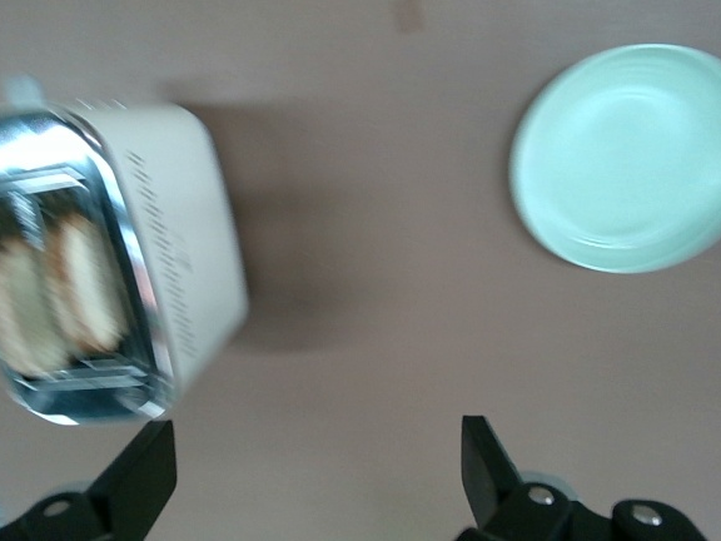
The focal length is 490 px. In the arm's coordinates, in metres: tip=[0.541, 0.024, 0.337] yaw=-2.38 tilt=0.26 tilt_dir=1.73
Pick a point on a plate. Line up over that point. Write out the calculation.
Plate: pixel (630, 162)
Spot straight below the gripper: (392, 206)
Gap right in the picture ≈ 0.216 m
Gap up in the picture ≈ 0.045 m
Picture right, in the arm's axes = (cos(yaw), sin(yaw)) = (cos(-2.38), sin(-2.38)) = (-0.724, -0.690)
Picture up, in the arm's axes = (-sin(yaw), cos(yaw)) = (0.690, -0.724)
Move = gap right × picture right + gap up × picture up = 0.216 × (-0.724, -0.690) + 0.045 × (0.690, -0.724) = (-0.125, -0.182) m
New position = tip + move = (0.541, 0.024) + (-0.125, -0.182) = (0.416, -0.158) m
Length of the move = √((-0.125)² + (-0.182)²) = 0.221 m
Lined up already (within 0.02 m)? 0.221 ≥ 0.02, so no
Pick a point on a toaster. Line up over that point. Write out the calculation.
Toaster: pixel (90, 222)
Spot straight below the gripper: (392, 206)
Gap right in the picture ≈ -0.197 m
Gap up in the picture ≈ 0.028 m (as if seen from straight overhead; perspective puts the point's pixel below the landing spot)
Picture right, in the arm's axes = (cos(yaw), sin(yaw)) = (cos(-2.38), sin(-2.38)) = (-0.724, -0.690)
Picture up, in the arm's axes = (-sin(yaw), cos(yaw)) = (0.690, -0.724)
Move = gap right × picture right + gap up × picture up = -0.197 × (-0.724, -0.690) + 0.028 × (0.690, -0.724) = (0.162, 0.116) m
New position = tip + move = (0.541, 0.024) + (0.162, 0.116) = (0.703, 0.140) m
Length of the move = √(0.162² + 0.116²) = 0.199 m
Lined up already (within 0.02 m)? 0.199 ≥ 0.02, so no
